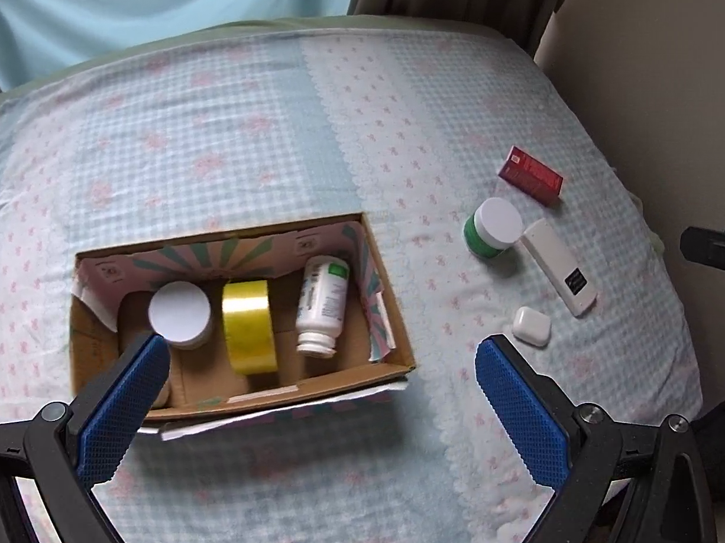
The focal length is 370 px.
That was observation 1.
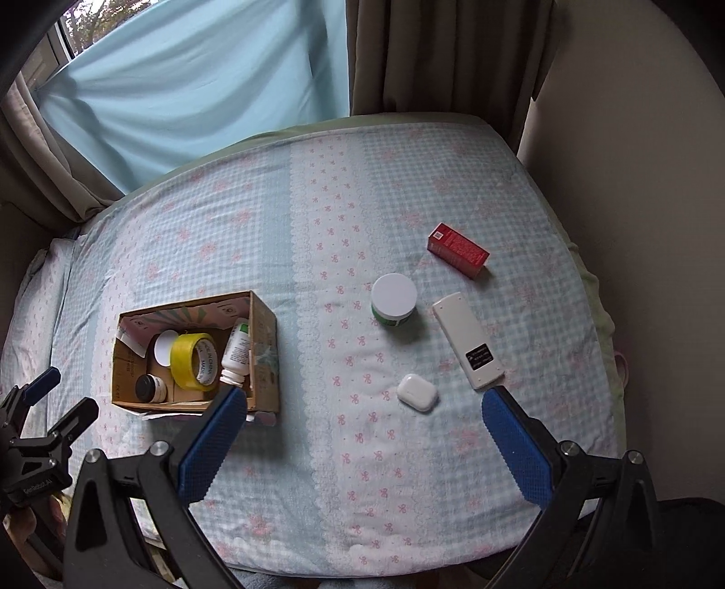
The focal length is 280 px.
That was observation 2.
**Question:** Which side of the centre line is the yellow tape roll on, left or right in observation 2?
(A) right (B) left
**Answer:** B

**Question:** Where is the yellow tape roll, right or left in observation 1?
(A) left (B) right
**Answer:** A

